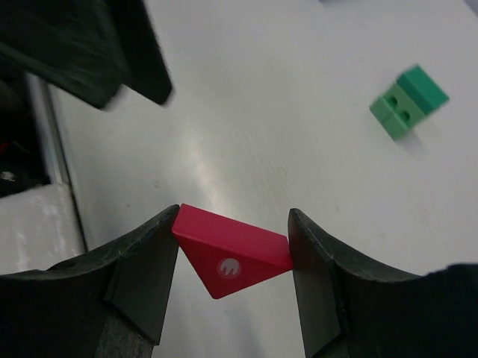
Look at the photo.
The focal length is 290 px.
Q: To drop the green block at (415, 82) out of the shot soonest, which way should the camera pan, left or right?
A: Left
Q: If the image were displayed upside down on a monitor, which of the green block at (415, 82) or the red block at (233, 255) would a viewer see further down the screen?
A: The green block
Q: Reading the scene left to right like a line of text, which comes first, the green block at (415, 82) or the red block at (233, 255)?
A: The red block
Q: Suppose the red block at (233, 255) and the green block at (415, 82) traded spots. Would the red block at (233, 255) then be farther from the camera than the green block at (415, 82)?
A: Yes
